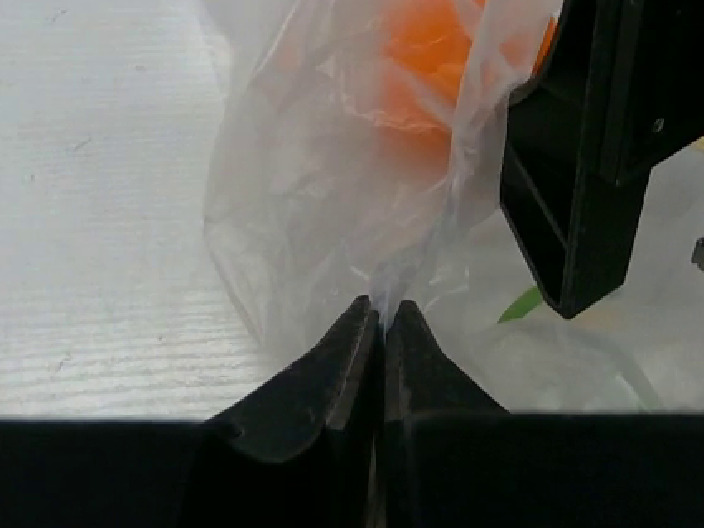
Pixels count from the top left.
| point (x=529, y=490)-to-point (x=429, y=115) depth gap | 0.252 m |
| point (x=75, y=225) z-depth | 0.255 m |
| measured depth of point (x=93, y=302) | 0.249 m |
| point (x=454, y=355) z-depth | 0.264 m |
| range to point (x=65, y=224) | 0.255 m |
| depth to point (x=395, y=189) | 0.285 m |
